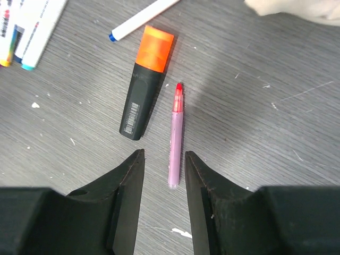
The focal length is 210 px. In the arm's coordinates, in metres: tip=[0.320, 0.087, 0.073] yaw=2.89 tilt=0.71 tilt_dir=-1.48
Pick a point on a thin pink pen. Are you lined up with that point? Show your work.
Thin pink pen: pixel (176, 140)
Spot straight below the gripper: (180, 137)
Offset right in the picture ≈ -0.003 m
Offset up in the picture ≈ -0.003 m
Picture right, in the arm's axes = (cos(yaw), sin(yaw)) = (cos(2.89), sin(2.89)) = (-0.969, 0.249)
Picture up, in the arm's axes = (-sin(yaw), cos(yaw)) = (-0.249, -0.969)
Move = offset right * picture right + offset up * picture up = -0.003 * (-0.969, 0.249) + (-0.003) * (-0.249, -0.969) = (0.004, 0.002) m
Goal = tip + move = (0.320, 0.087) + (0.004, 0.002) = (0.324, 0.089) m
Distance to move = sqrt(0.004^2 + 0.002^2) = 0.004 m
Lined up (within 0.02 m)? 0.004 < 0.02, so yes
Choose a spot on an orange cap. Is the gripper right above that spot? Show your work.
Orange cap: pixel (155, 47)
Spot straight below the gripper: (180, 137)
Offset right in the picture ≈ -0.019 m
Offset up in the picture ≈ 0.080 m
Picture right, in the arm's axes = (cos(yaw), sin(yaw)) = (cos(2.89), sin(2.89)) = (-0.969, 0.249)
Picture up, in the arm's axes = (-sin(yaw), cos(yaw)) = (-0.249, -0.969)
Move = offset right * picture right + offset up * picture up = -0.019 * (-0.969, 0.249) + 0.080 * (-0.249, -0.969) = (-0.002, -0.082) m
Goal = tip + move = (0.320, 0.087) + (-0.002, -0.082) = (0.318, 0.005) m
Distance to move = sqrt((-0.002)^2 + (-0.082)^2) = 0.082 m
Lined up (within 0.02 m)? 0.082 >= 0.02, so no
